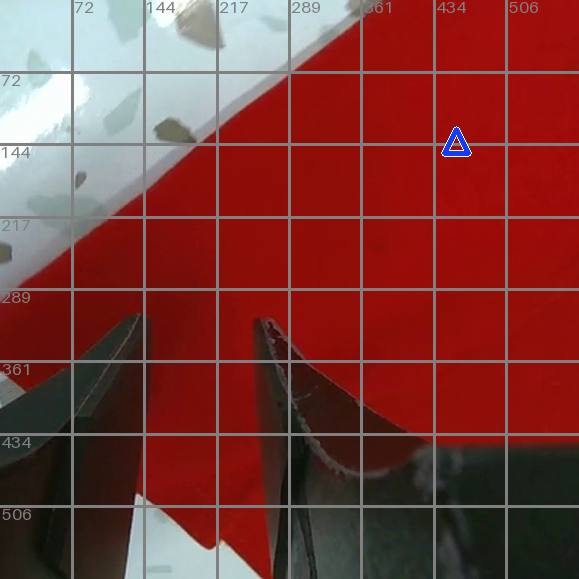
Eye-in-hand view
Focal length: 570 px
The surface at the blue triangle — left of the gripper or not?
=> no
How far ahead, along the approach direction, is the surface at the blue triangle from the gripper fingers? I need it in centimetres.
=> 6.1 centimetres
